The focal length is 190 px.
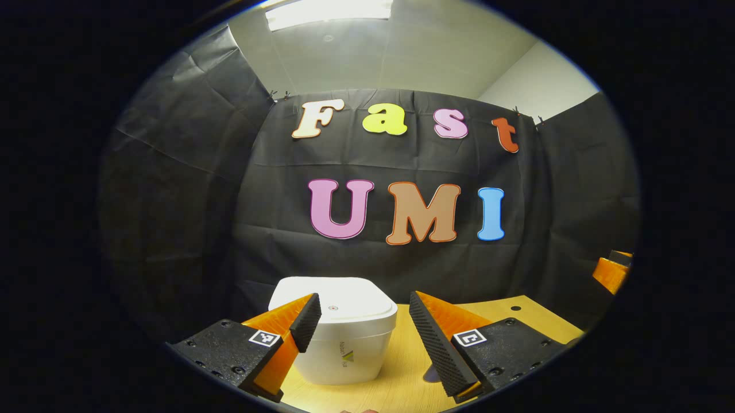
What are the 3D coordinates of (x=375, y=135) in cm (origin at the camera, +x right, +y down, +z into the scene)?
(3.8, -39.9, 80.5)

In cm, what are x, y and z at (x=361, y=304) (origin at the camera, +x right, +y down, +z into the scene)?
(-1.0, 17.9, 25.8)

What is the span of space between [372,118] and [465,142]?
48.6 cm

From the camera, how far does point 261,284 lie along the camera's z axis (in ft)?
2.44

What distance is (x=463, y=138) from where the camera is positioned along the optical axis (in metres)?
0.76

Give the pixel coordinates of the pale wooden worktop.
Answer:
(402, 366)

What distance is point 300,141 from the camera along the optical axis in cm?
82.9

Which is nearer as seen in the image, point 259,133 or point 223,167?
point 223,167

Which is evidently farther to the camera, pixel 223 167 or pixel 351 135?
pixel 351 135

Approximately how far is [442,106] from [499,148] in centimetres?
40.5

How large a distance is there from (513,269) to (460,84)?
7.176ft

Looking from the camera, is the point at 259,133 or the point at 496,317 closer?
the point at 496,317

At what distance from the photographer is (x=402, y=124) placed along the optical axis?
0.80 m

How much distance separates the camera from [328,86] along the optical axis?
5.312 ft

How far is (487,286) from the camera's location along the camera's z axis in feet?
2.10

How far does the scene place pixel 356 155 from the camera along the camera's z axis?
79.2cm

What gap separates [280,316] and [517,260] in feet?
3.08

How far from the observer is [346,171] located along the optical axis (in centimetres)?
78.3
